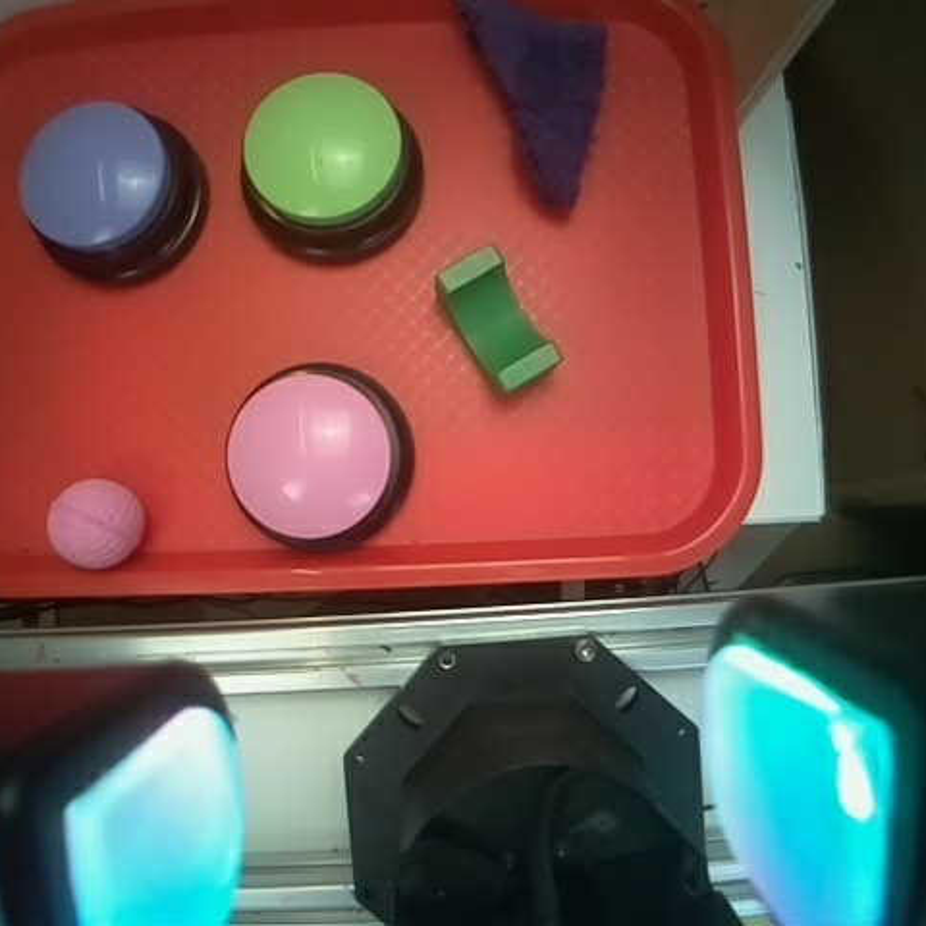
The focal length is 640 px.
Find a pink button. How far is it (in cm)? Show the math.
Position in the image: (315, 454)
Edge pixels: (226, 458), (409, 458)
Span in the image = 409 - 226 = 183 px
Physical span ≈ 8.0 cm
Distance from the camera = focal length * physical span / span in the image = 640 * 8.0 / 183 = 28.0 cm
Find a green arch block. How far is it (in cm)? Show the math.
Position in the image: (496, 323)
Edge pixels: (459, 263), (533, 383)
Span in the image = sqrt((533 - 459)^2 + (383 - 263)^2) = 141 px
Physical span ≈ 6.3 cm
Distance from the camera = focal length * physical span / span in the image = 640 * 6.3 / 141 = 28.6 cm
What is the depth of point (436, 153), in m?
0.312
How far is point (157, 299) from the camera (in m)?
0.306
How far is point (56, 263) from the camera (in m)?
0.305
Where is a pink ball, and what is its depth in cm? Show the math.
Position in the image: (93, 523)
Edge pixels: (47, 524), (145, 524)
Span in the image = 145 - 47 = 98 px
Physical span ≈ 4.1 cm
Distance from the camera = focal length * physical span / span in the image = 640 * 4.1 / 98 = 26.8 cm
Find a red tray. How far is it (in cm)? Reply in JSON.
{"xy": [653, 508], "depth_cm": 31.0}
